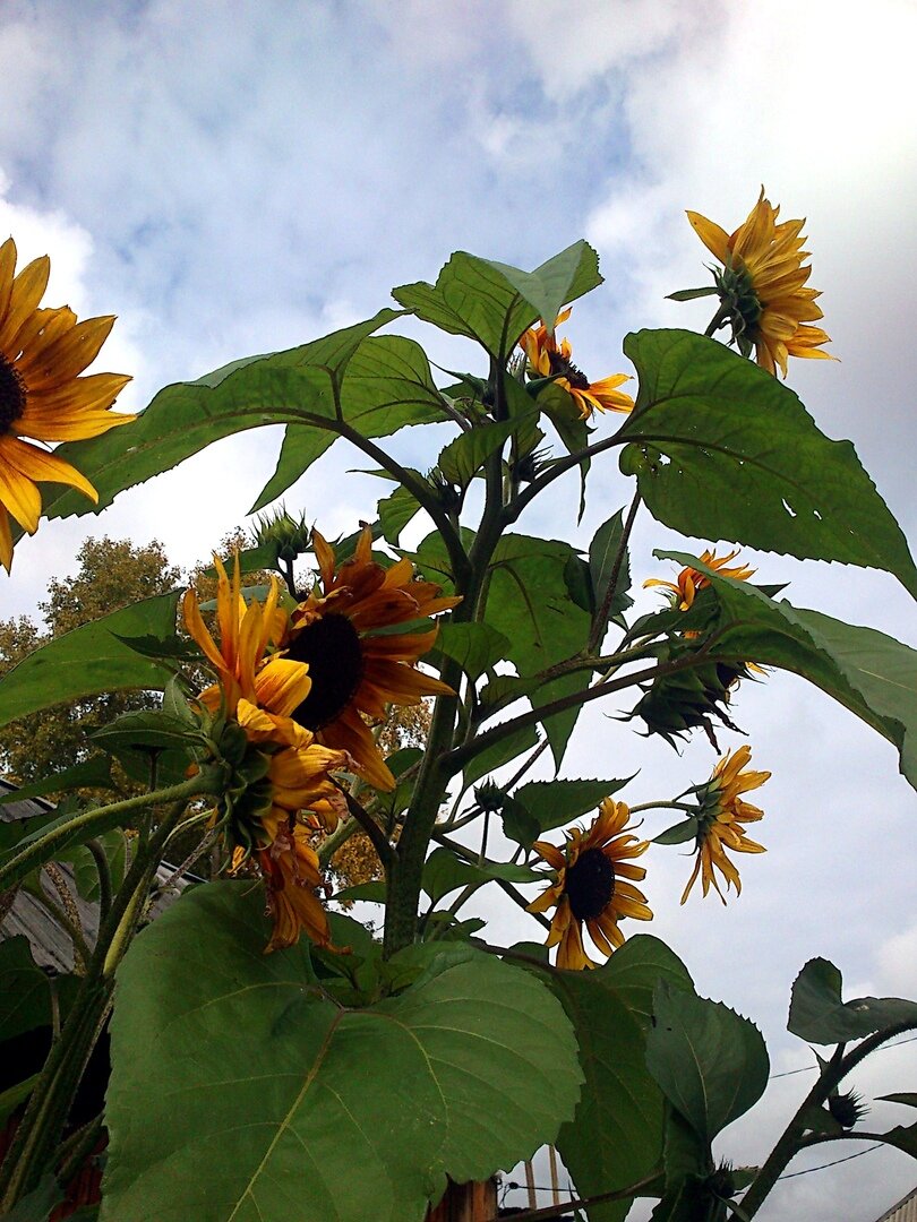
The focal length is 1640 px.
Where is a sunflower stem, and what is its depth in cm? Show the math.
Location: (563, 706)
Edges: (443, 763), (704, 653)
Size in pixels = √((704 − 443)² + (763 − 653)²) = 283 px
Actual size ≈ 19.0 cm
Depth = focal length × actual size / size in pixels = 1640 × 19.0 / 283 = 110.1 cm
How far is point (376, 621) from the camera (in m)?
1.042
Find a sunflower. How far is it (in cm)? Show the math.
Location: (274, 751)
Edges: (238, 558), (318, 943)
Size in pixels = √((318 − 238)² + (943 − 558)²) = 393 px
Actual size ≈ 21.9 cm
Depth = focal length × actual size / size in pixels = 1640 × 21.9 / 393 = 91.4 cm
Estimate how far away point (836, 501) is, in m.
1.098
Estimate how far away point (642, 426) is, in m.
1.174
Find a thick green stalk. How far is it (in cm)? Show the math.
Location: (446, 708)
Edges: (393, 953), (495, 362)
Size in pixels = √((495 − 393)² + (953 − 362)²) = 600 px
Actual size ≈ 40.3 cm
Depth = focal length × actual size / size in pixels = 1640 × 40.3 / 600 = 110.2 cm
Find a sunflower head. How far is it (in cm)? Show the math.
Location: (363, 650)
Edges: (361, 774), (370, 532)
Size in pixels = √((370 − 361)² + (774 − 532)²) = 242 px
Actual size ≈ 15.4 cm
Depth = focal length × actual size / size in pixels = 1640 × 15.4 / 242 = 104.4 cm
